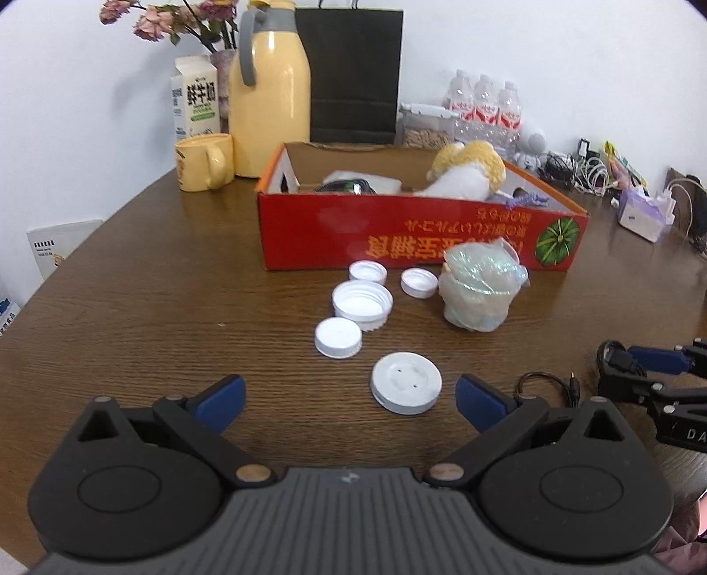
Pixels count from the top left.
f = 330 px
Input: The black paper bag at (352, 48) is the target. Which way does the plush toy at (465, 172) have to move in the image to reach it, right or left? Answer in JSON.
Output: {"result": "left"}
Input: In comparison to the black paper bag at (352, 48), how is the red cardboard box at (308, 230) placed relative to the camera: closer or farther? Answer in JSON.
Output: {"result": "closer"}
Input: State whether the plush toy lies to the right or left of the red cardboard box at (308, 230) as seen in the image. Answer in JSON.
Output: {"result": "right"}
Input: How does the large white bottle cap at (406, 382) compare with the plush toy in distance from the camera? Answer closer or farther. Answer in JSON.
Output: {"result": "closer"}
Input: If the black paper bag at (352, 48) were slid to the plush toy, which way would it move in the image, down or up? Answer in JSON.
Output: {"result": "down"}
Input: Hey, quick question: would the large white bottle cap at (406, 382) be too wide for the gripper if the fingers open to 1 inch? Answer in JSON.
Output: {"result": true}
